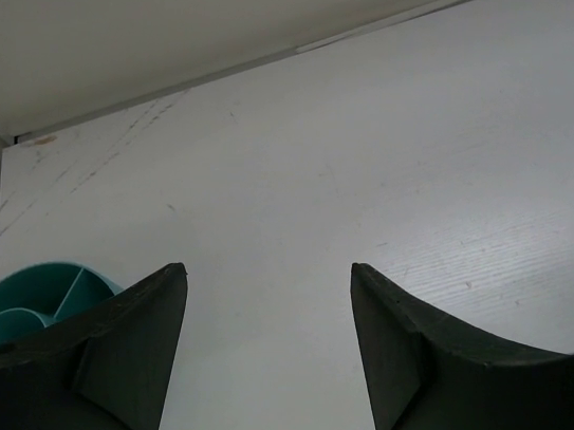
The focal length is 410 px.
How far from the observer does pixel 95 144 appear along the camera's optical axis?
0.499 metres

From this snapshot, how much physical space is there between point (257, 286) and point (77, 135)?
309 mm

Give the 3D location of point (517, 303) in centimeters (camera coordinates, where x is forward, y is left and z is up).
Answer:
(35.0, -19.6, -7.6)

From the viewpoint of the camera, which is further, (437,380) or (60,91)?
(60,91)

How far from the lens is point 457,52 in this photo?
1.596 feet

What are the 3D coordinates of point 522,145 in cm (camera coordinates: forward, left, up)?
(41.9, -23.7, 7.0)

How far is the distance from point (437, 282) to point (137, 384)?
1.040ft

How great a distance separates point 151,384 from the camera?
0.112m

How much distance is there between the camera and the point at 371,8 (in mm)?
525

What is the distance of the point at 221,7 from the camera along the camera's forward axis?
47.0cm

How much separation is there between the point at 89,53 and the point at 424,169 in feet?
1.290

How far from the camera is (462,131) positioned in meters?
0.436

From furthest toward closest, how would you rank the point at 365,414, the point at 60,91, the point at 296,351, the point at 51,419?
the point at 60,91, the point at 296,351, the point at 365,414, the point at 51,419

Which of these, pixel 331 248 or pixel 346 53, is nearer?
pixel 331 248

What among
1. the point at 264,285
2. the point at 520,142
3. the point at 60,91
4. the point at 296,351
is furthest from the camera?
the point at 60,91

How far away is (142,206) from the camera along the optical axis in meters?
0.448

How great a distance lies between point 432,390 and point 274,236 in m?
0.344

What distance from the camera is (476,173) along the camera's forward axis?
16.21 inches

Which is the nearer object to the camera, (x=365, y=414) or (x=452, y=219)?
(x=365, y=414)

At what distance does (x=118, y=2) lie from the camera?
1.419ft

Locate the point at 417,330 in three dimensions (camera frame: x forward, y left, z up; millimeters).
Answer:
(83, -26, -23)

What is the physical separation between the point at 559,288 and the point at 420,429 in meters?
0.346

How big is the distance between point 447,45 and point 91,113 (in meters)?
0.451
